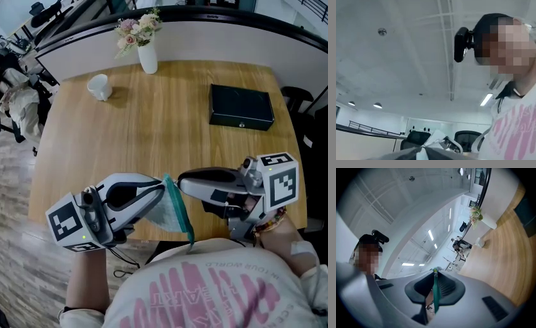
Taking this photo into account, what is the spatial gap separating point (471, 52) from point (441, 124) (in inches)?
163.91

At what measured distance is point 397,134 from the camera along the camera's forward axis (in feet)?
15.182

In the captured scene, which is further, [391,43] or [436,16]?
[391,43]

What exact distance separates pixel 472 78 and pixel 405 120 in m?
4.359

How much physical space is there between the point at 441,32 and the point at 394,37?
1331mm

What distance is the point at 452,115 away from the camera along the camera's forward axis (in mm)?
5056

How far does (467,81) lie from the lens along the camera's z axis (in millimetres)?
3950

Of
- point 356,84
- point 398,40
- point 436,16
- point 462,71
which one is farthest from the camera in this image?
point 356,84

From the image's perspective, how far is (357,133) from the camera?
1.685 feet

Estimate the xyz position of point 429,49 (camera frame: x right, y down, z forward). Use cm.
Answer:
(-18.1, -95.1, 297.1)

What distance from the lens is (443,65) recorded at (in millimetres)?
3438

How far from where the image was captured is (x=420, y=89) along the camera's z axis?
4.791 m

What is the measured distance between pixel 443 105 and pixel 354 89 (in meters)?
5.628

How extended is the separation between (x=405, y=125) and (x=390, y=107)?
142.2cm

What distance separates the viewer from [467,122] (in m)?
4.879

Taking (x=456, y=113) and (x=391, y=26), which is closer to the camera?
(x=391, y=26)

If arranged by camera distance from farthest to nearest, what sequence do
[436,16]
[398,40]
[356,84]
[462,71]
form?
1. [356,84]
2. [462,71]
3. [398,40]
4. [436,16]

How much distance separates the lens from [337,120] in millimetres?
3649

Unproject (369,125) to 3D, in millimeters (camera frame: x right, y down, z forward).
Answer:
(-4062, 2689, 4503)

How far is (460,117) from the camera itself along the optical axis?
16.397 ft

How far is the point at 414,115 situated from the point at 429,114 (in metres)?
0.882

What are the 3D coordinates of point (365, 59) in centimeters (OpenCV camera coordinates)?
(-268.5, -92.3, 315.4)

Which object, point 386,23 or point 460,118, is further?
point 460,118
